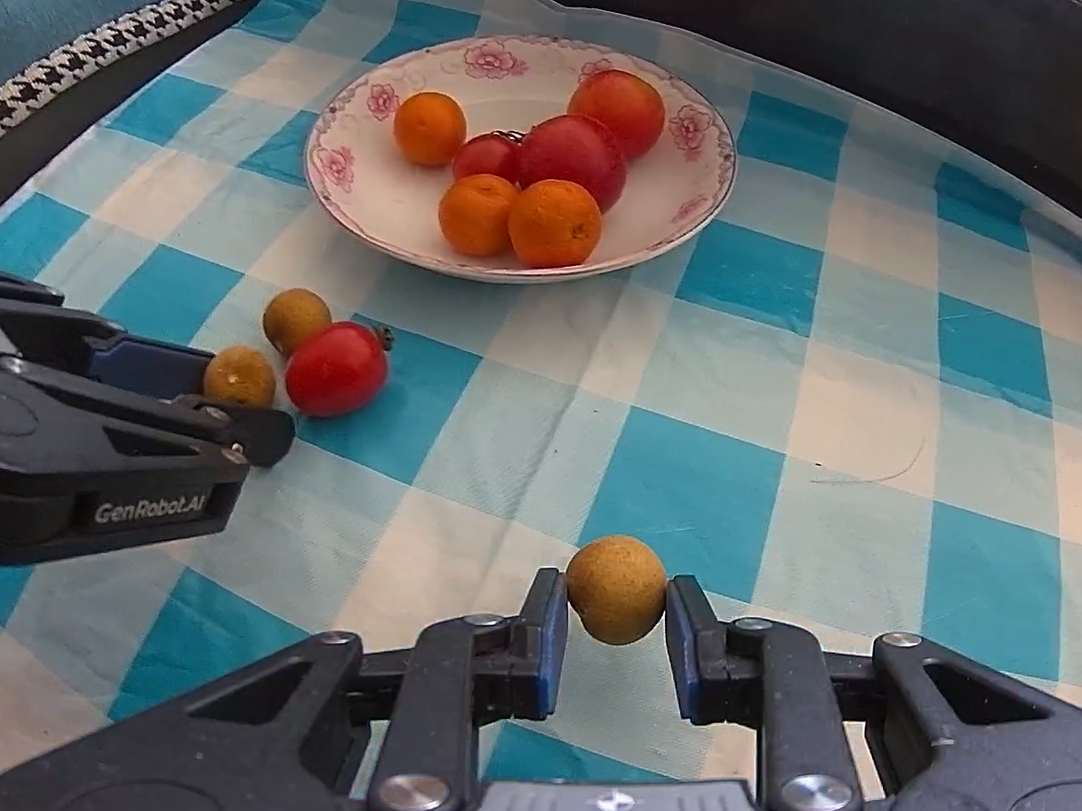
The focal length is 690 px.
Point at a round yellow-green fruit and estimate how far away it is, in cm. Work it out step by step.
Location: (614, 578)
Edges: (590, 542), (647, 634)
Size in the image = √((647 − 590)² + (634 − 542)²) = 108 px
Real size ≈ 2.4 cm
Distance from the camera = focal length × real size ÷ size in the image = 690 × 2.4 ÷ 108 = 15.3 cm
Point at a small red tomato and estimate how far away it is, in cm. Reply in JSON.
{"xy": [338, 370], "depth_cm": 20.8}
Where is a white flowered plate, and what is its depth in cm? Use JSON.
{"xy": [506, 84], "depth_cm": 32.2}
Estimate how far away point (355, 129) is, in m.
0.278
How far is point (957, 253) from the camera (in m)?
0.304
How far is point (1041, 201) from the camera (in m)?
0.304
